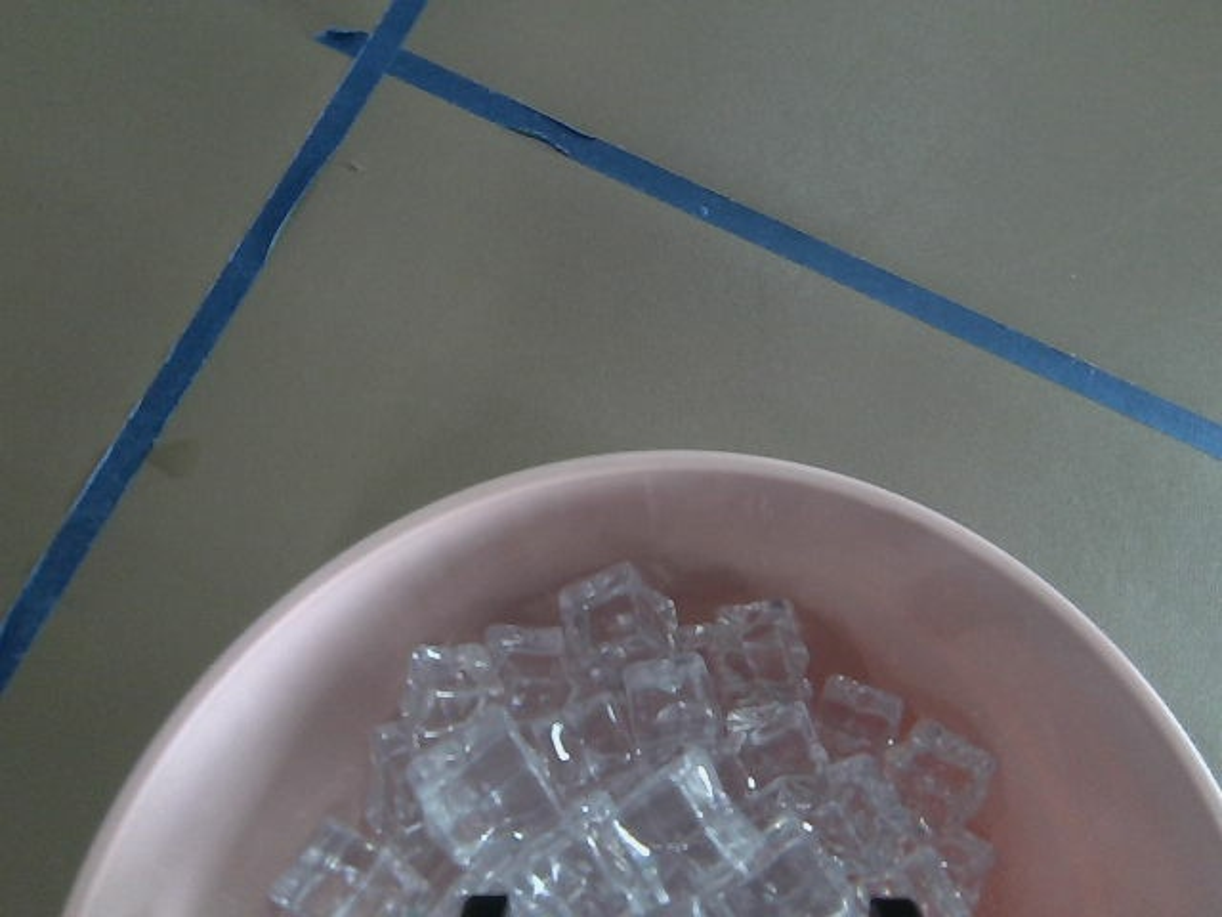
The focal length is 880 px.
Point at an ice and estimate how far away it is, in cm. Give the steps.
Position in the image: (860, 715)
Endpoints: (816, 709), (896, 734)
Span in pixels = √((896 − 816)² + (734 − 709)²) = 84 px
True span ≈ 1.9 cm
Distance = focal length × true span / span in pixels = 880 × 1.9 / 84 = 19.9 cm
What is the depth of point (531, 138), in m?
0.274
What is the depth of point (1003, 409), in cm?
26.7
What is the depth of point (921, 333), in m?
0.270
